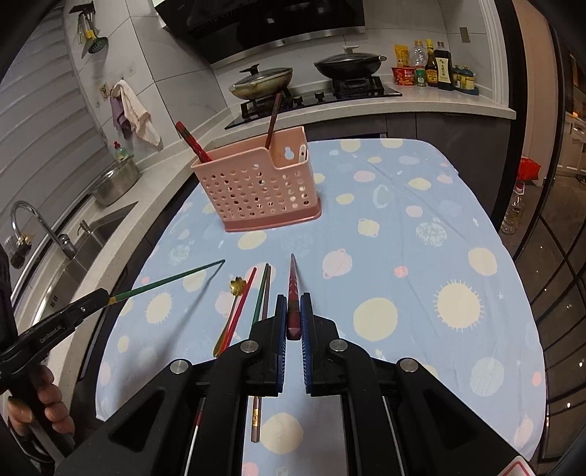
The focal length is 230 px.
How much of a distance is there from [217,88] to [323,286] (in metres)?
1.368

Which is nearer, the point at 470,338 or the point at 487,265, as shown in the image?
the point at 470,338

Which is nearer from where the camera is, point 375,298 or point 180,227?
point 375,298

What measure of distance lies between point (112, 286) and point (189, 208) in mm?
275

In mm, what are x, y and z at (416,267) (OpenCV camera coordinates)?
(157, 27, 263)

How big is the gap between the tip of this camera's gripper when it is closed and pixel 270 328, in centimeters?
4.1

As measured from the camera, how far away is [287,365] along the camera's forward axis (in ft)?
0.733

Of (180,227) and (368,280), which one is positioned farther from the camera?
(180,227)

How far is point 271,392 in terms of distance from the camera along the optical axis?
6.5 centimetres

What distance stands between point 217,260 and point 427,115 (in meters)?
0.838

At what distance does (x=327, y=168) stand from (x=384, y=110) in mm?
416

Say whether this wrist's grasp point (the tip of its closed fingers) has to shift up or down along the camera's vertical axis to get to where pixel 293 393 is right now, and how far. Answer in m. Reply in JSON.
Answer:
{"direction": "down", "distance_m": 0.116}

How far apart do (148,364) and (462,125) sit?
3.763 ft

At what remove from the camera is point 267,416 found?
186 mm

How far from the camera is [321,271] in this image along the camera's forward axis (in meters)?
0.301

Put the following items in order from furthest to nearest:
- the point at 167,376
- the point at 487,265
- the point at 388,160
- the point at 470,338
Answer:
the point at 388,160 > the point at 487,265 > the point at 470,338 > the point at 167,376

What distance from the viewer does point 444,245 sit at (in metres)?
0.273

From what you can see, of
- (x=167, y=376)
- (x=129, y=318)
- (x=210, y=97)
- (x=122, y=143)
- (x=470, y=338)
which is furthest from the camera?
(x=210, y=97)

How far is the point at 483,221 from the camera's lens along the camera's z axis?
0.276 m

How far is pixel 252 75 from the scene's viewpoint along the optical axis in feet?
2.679

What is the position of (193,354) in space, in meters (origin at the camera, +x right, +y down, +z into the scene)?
(-0.133, 0.144, 0.255)

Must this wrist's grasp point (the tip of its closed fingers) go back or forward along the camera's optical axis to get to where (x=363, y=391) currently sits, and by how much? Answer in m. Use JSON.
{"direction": "back", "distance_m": 0.074}

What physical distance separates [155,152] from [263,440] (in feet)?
3.639

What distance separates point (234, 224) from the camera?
1.329 ft

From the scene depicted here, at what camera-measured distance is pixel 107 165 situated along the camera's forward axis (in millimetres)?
816

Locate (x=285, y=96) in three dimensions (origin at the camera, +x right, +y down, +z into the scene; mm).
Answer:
(-43, -733, 939)

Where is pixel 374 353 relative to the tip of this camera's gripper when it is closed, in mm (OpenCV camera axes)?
(82, 76, 78)
